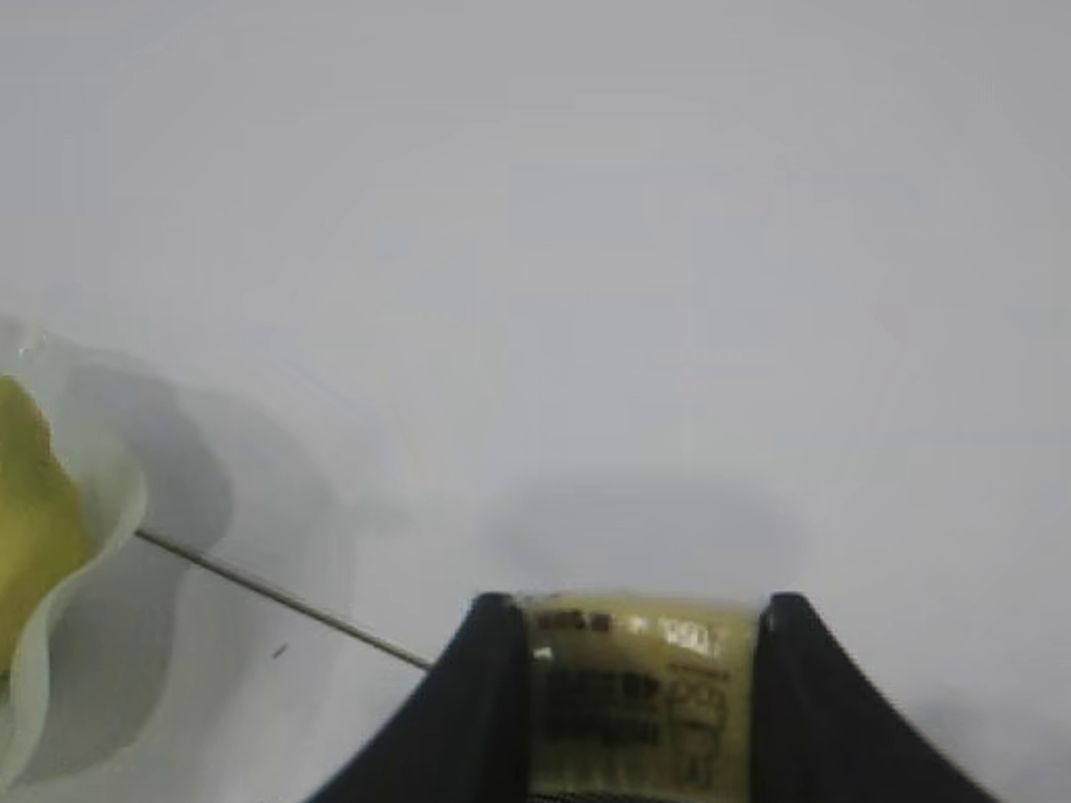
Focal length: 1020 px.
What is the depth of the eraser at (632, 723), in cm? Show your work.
Physical span ≈ 2.2 cm
Opposite edges: (629, 795), (639, 598)
Span in pixels = sqrt((639 - 629)^2 + (795 - 598)^2) = 197 px
Distance = focal length * physical span / span in pixels = 1020 * 2.2 / 197 = 11.4 cm
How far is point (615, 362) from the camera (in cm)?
37.8
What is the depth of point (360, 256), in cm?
42.3
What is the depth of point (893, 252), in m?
0.419
